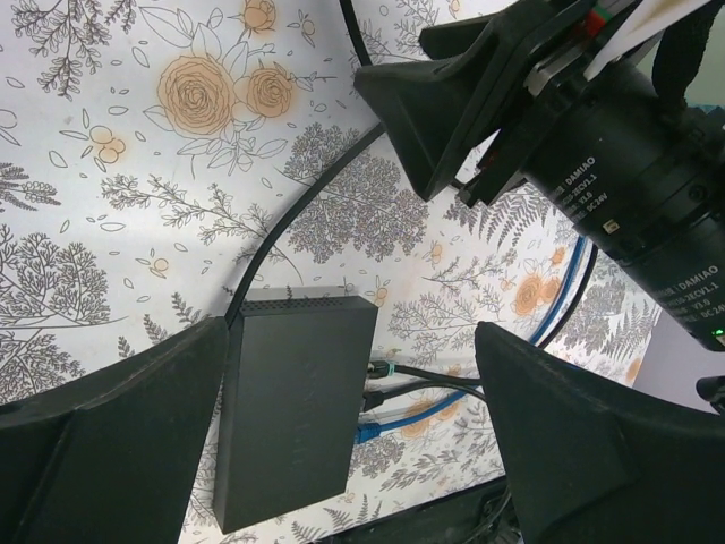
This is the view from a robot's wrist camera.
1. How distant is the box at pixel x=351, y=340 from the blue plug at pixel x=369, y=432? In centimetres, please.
10.0 centimeters
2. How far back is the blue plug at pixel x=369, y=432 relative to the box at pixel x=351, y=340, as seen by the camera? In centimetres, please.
5.4 centimeters
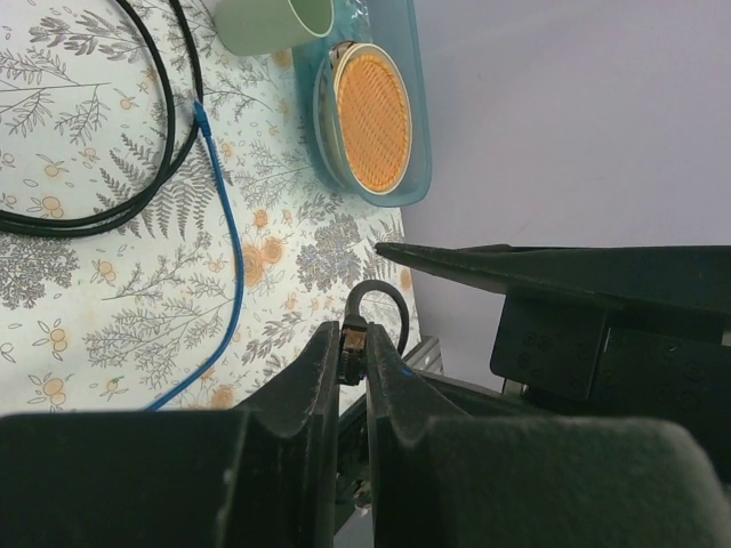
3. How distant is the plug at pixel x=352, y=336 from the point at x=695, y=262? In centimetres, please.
11.1 centimeters
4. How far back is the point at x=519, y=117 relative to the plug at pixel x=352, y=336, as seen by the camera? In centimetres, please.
54.3 centimeters
